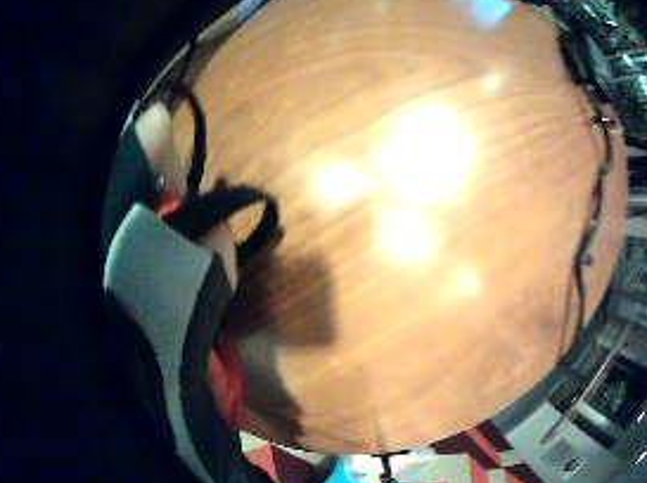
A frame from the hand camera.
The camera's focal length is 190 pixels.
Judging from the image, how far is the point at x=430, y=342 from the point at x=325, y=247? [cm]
6.2
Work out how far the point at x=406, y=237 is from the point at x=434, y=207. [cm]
1.7
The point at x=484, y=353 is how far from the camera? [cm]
6.7
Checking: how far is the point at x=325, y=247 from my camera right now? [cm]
7.4
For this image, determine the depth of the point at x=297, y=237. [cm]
7.6
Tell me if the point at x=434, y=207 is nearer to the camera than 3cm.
No
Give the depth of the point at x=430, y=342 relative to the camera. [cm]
7.1
